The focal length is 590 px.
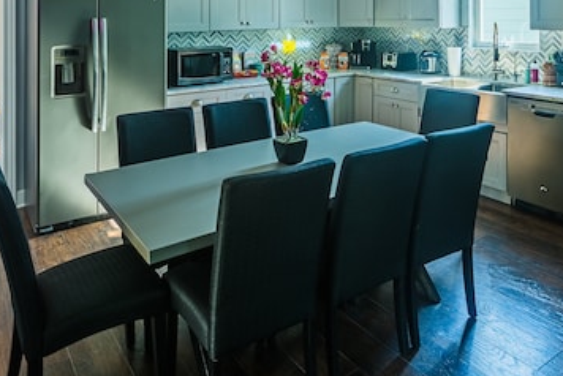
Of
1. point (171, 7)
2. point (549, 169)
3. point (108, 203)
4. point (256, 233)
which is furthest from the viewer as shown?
point (171, 7)

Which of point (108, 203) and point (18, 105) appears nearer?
point (108, 203)

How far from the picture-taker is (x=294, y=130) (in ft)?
9.46

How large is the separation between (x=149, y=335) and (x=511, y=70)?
152 inches

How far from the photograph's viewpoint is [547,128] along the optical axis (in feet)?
13.2

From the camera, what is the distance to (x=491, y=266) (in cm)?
354

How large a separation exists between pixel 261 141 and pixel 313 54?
10.4 feet

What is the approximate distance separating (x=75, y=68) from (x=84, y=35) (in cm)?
24

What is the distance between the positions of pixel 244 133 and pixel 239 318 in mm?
1630

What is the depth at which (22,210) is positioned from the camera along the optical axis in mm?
4873

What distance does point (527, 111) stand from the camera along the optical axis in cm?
415

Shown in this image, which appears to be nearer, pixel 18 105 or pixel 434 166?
pixel 434 166

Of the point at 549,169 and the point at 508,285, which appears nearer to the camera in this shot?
the point at 508,285

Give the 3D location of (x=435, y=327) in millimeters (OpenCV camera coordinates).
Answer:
(750, 673, 2860)

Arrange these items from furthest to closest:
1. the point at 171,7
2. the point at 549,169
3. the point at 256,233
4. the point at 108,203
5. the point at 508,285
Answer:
the point at 171,7, the point at 549,169, the point at 508,285, the point at 108,203, the point at 256,233

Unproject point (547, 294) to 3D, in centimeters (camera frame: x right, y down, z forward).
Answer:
(145, 58, 315)

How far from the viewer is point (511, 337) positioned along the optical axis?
2748 mm

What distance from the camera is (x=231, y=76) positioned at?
5.32m

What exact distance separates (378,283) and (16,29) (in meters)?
3.54

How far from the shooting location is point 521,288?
3239 mm

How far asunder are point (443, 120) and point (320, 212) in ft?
5.94

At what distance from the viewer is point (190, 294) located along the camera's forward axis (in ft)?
7.14

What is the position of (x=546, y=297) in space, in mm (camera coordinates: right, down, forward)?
(1421, 586, 3113)
